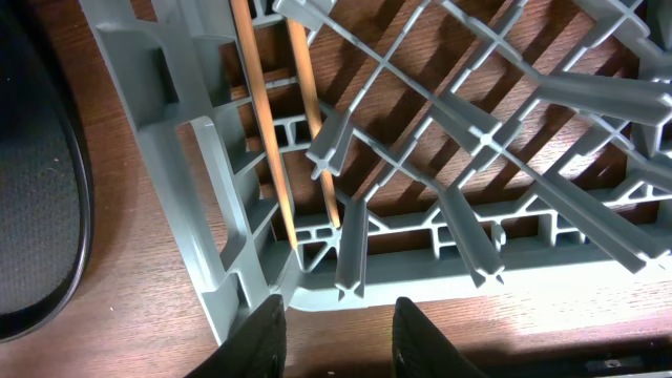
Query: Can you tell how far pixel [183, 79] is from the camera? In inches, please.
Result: 5.0 inches.
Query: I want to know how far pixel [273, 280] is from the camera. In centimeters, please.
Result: 18.4 centimeters.
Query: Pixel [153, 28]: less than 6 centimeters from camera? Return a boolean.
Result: False
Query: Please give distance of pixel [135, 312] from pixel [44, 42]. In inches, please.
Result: 8.2 inches.
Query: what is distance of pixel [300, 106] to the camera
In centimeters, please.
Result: 19.7 centimeters.
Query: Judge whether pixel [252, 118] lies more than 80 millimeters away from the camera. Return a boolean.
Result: True
